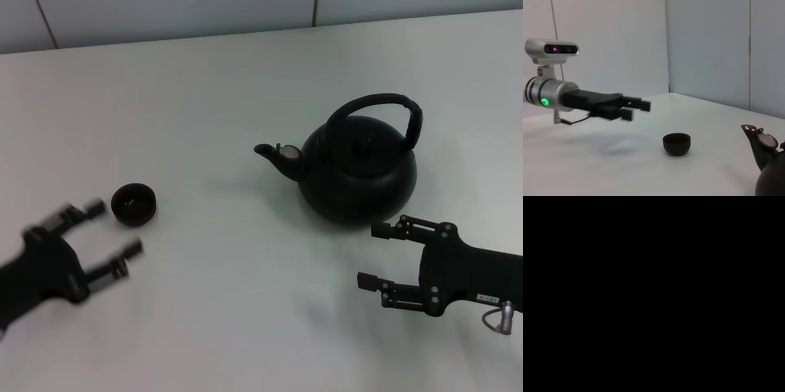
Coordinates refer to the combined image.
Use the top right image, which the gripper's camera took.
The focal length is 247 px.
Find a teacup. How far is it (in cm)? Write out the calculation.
Pixel: (677, 142)
Opposite edges: (663, 144), (690, 144)
Size in the image = 690 - 663 = 27 px
True size: about 4.9 cm
Depth = focal length * true size / size in the image = 247 * 4.9 / 27 = 44.8 cm
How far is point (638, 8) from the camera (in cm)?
89.2
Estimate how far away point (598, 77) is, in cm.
86.6
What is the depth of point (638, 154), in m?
0.46
